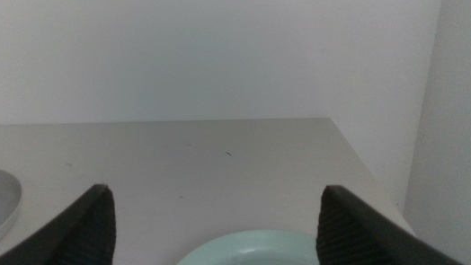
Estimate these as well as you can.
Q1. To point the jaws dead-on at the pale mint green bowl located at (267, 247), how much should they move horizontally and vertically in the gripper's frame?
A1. 2.2 inches to the right, then 7.0 inches down.

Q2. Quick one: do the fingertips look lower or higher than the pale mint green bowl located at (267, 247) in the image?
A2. Higher.

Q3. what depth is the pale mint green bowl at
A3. About 14.4 inches.

